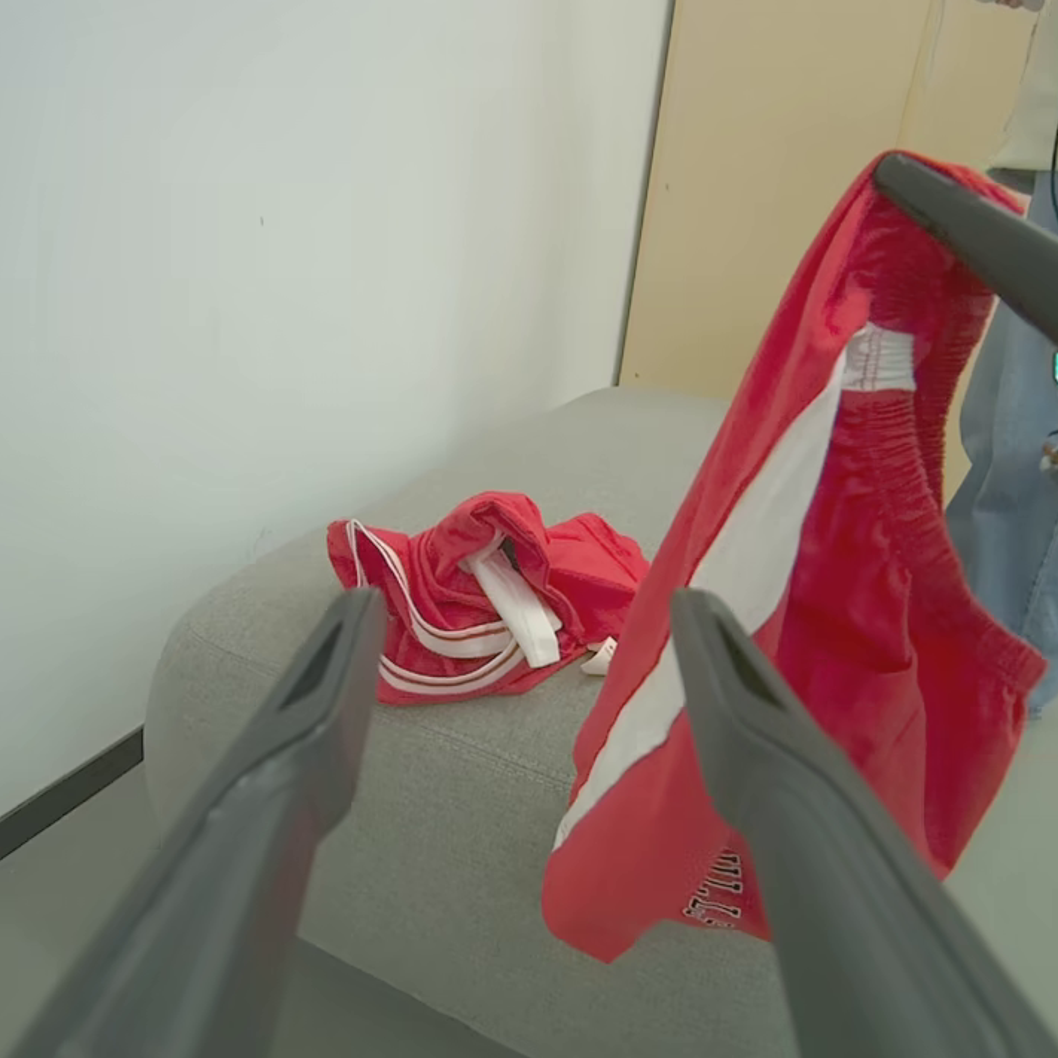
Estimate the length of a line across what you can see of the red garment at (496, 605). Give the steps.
True span ≈ 14.0 cm
Edges: (476, 496), (513, 692)
Apparent span = √((513 - 476)² + (692 - 496)²) = 199 px
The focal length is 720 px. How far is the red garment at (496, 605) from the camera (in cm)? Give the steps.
Depth = focal length · true span / apparent span = 720 · 14.0 / 199 = 50.7 cm
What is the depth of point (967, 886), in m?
0.83
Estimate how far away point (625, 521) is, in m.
0.77
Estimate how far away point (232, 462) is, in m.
0.94
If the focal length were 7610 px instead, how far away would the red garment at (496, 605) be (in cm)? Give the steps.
Depth = focal length · true span / apparent span = 7610 · 14.0 / 199 = 535.4 cm
